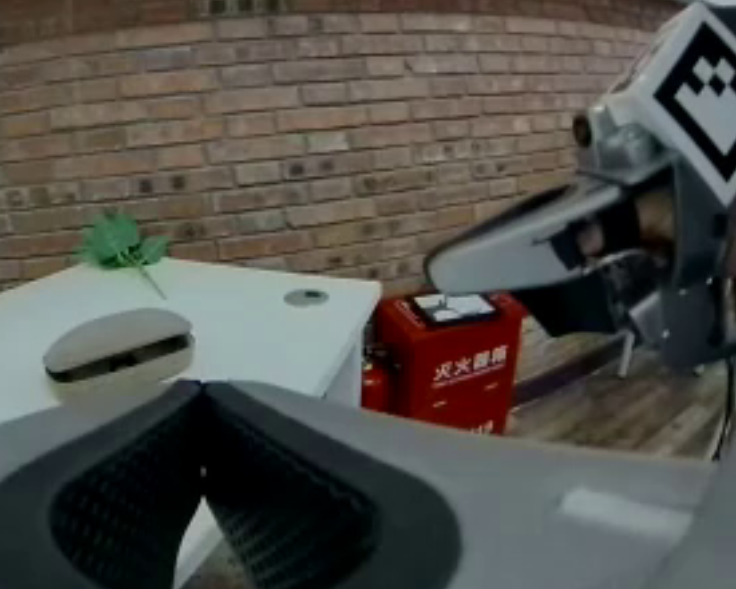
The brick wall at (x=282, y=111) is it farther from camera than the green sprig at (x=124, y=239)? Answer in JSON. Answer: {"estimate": true}
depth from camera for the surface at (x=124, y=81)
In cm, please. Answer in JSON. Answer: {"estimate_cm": 69.2}
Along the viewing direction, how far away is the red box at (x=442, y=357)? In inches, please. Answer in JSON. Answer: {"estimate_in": 41.9}
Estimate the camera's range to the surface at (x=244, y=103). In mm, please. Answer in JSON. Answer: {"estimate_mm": 834}
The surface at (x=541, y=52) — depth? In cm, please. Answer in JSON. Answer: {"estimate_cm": 117.8}
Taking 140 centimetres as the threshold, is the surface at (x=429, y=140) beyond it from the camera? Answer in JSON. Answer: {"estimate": false}
